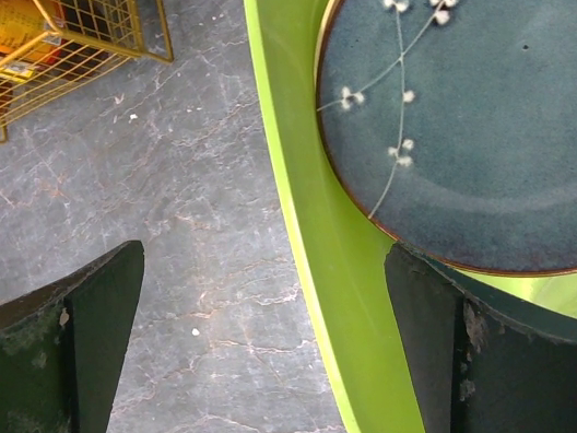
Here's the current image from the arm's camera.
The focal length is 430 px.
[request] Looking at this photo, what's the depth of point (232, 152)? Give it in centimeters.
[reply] about 34.3 cm
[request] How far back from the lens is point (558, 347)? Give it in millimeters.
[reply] about 65 mm
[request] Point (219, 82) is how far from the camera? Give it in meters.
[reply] about 0.341 m
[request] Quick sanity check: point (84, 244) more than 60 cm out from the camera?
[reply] no
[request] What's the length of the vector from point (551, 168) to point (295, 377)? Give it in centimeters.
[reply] about 23.1 cm
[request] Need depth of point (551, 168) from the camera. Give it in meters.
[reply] about 0.226 m
